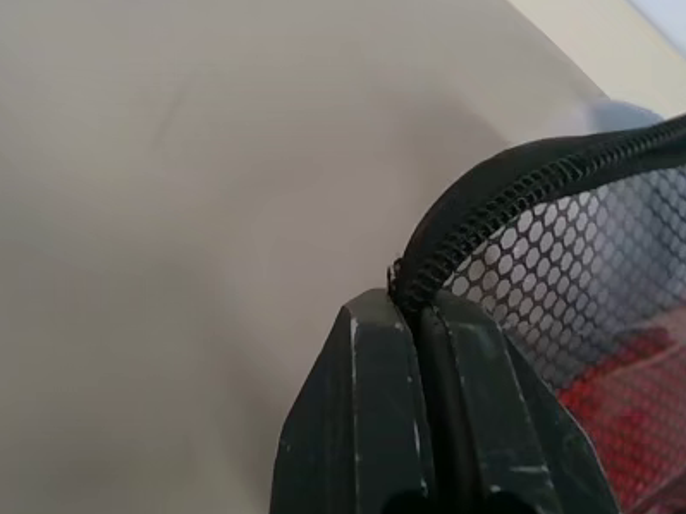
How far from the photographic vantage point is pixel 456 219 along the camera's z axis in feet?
0.303

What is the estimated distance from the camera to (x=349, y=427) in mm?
65

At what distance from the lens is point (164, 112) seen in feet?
0.624

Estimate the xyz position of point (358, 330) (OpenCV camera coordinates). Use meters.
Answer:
(0.002, 0.008, 0.076)

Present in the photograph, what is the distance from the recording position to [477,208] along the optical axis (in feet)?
0.306

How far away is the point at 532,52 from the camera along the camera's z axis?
14.43 inches

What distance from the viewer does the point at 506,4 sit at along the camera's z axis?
1.260 ft

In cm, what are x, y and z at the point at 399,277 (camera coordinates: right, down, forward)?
(0.8, 0.3, 9.0)

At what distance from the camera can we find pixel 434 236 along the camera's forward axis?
0.091 m

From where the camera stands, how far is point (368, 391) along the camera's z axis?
0.223 feet

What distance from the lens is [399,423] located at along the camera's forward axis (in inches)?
2.56
